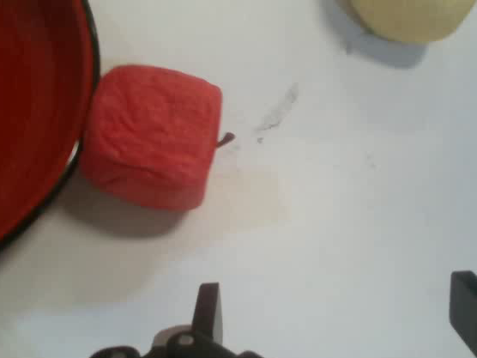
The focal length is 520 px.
the red apple near (x=153, y=136)_width (millimeters): 59
range to the red apple near (x=153, y=136) (millimeters): 232
